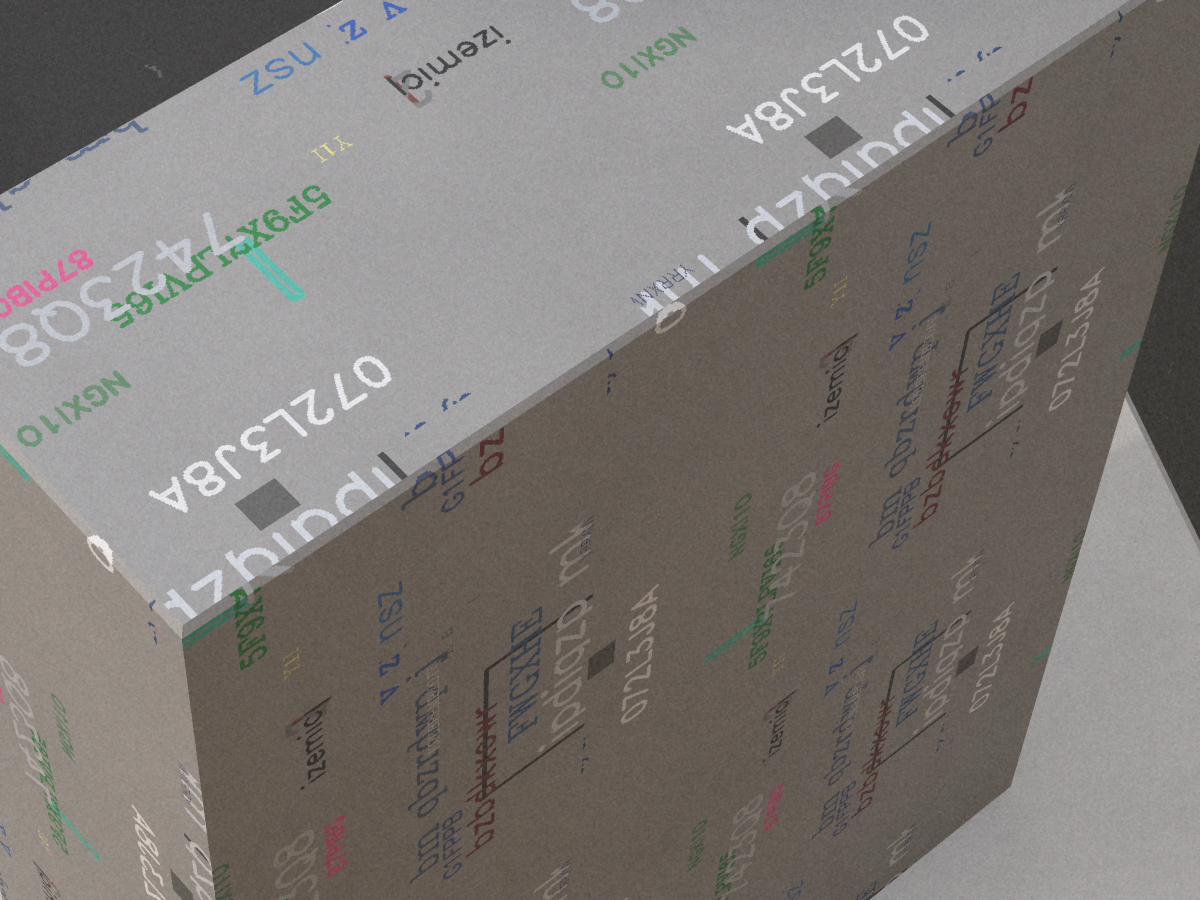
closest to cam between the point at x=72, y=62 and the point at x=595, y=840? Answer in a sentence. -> Comparing the point at x=72, y=62 and the point at x=595, y=840, the smaller distance from the camera belongs to the point at x=595, y=840.
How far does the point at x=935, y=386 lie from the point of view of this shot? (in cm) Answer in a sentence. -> The point at x=935, y=386 sits 37.7 centimetres from the camera.
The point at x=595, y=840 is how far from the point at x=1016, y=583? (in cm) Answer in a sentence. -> The segment joining the point at x=1016, y=583 and the point at x=595, y=840 has a length of 8.6 centimetres.
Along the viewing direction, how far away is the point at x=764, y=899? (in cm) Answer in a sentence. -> The photo places the point at x=764, y=899 at a depth of 46.2 centimetres.
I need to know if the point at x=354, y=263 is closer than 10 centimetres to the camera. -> No
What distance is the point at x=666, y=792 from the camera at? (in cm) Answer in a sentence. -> Looking through the camera, the point at x=666, y=792 is about 40.4 centimetres away.
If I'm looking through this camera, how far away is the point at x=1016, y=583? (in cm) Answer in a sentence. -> The point at x=1016, y=583 is at a depth of 44.8 centimetres.
